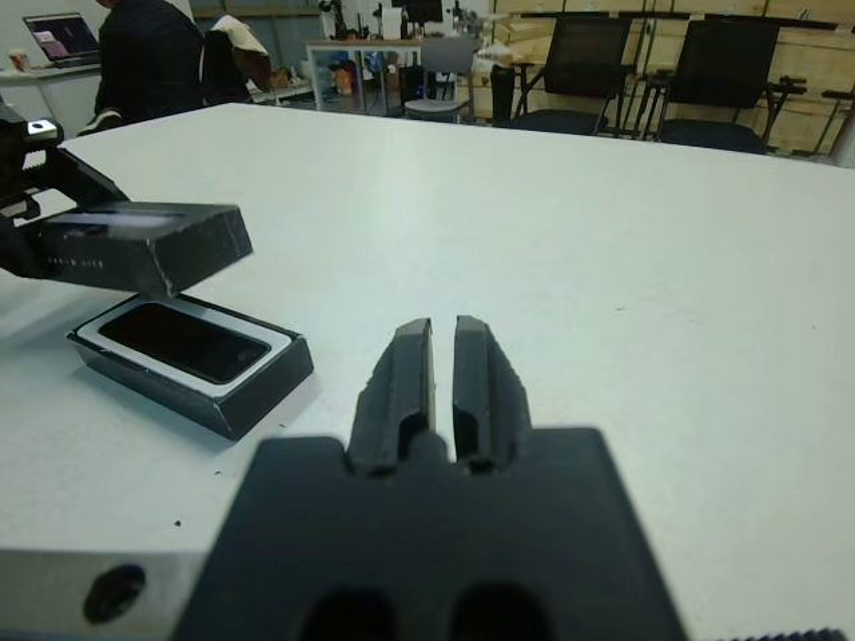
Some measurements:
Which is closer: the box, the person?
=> The box
